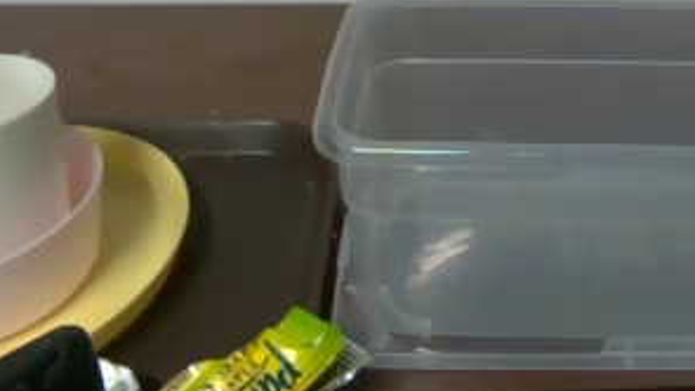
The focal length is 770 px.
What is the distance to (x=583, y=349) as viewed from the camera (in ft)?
0.983

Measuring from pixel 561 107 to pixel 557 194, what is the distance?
4.35 inches

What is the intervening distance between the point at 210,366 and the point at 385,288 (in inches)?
2.77

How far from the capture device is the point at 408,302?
308 mm

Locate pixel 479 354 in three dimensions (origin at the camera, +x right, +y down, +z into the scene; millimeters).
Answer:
(53, 62, 304)

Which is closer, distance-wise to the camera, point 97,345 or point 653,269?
point 653,269

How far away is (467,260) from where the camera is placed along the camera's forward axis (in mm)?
291

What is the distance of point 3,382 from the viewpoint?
0.284 ft

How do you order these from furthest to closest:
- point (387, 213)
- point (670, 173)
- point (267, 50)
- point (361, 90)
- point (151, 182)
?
point (267, 50) → point (151, 182) → point (361, 90) → point (387, 213) → point (670, 173)

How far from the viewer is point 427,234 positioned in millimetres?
284

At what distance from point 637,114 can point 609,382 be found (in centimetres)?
13.8

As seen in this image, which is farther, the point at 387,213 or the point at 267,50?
the point at 267,50

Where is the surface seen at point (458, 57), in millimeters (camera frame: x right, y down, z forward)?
(53, -65, 352)

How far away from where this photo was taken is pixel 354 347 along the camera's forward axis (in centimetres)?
29.4

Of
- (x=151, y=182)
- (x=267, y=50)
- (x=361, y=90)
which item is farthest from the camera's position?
(x=267, y=50)

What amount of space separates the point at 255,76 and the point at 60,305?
22.4cm

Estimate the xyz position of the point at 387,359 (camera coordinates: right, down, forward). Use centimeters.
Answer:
(1.7, 6.3, 30.7)

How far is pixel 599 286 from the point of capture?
294 millimetres

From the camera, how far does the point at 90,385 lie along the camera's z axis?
0.103m

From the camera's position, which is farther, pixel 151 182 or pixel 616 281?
pixel 151 182

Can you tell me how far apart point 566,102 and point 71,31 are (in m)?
0.398

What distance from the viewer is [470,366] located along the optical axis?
301mm

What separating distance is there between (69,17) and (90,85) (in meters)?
0.125
